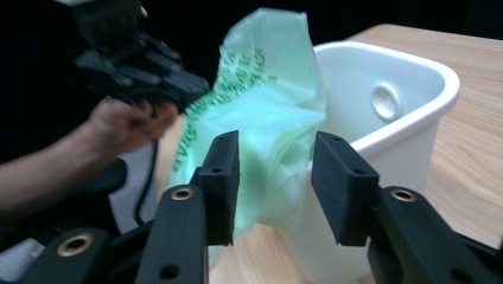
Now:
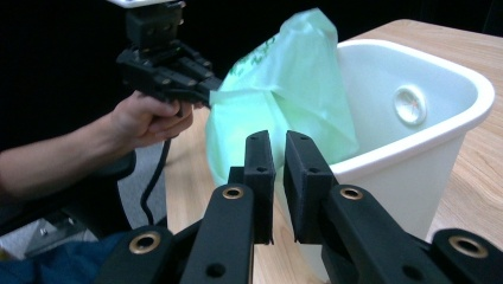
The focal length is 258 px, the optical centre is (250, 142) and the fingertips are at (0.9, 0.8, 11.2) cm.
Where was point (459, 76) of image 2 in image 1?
[427, 68]
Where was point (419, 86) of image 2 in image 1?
[392, 82]
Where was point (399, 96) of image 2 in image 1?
[375, 93]
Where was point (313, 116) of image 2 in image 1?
[291, 116]
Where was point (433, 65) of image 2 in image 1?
[403, 60]
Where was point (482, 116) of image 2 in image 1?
[450, 103]
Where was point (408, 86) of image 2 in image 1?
[383, 83]
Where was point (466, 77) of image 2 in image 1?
[433, 69]
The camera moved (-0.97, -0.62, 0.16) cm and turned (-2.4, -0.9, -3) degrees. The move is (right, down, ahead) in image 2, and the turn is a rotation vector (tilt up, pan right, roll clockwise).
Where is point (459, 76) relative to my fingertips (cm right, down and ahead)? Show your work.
Match in image 1: (427, 68)
Lens distortion: small
Corrected for the turn = (427, 68) rotated by (2.4, 0.9, 3) degrees = (439, 65)
Shift in x = 439 - 459 = -20 px
Pixels from centre = 439 - 250 = 189 px
Depth = (focal length * move right - pixels from centre * move ahead) / shift = (258 * (-0.97) - 189 * 0.16) / (-20) = (-250.26 - 30.24) / (-20) = -280.5 / (-20) = 14.0 cm
Right of the camera ~ 11.5 cm
Down from the camera ~ -3.7 cm
Offset = (right, down, depth) - fingertips = (11.5, -3.7, 14.0) - (0.9, 0.8, 11.2) = (10.6, -4.5, 2.8) cm
Between the fingers? no
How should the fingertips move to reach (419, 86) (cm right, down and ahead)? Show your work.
Match in image 1: (392, 82)
Lens distortion: small
Corrected for the turn = (392, 82) rotated by (2.4, 0.9, 3) degrees = (402, 78)
Shift in x = 402 - 419 = -17 px
Pixels from centre = 402 - 250 = 152 px
Depth = (focal length * move right - pixels from centre * move ahead) / shift = (258 * (-0.97) - 152 * 0.16) / (-17) = (-250.26 - 24.32) / (-17) = -274.58 / (-17) = 16.2 cm
Right of the camera = (x - centre x) * depth / focal length = (419 - 250) * 16.2 / 258 = 10.6 cm
Down from the camera = (y - centre y) * depth / focal length = (86 - 142) * 16.2 / 258 = -3.5 cm
Offset = (right, down, depth) - fingertips = (10.6, -3.5, 16.2) - (0.9, 0.8, 11.2) = (9.7, -4.3, 5.0) cm
Between the fingers? no
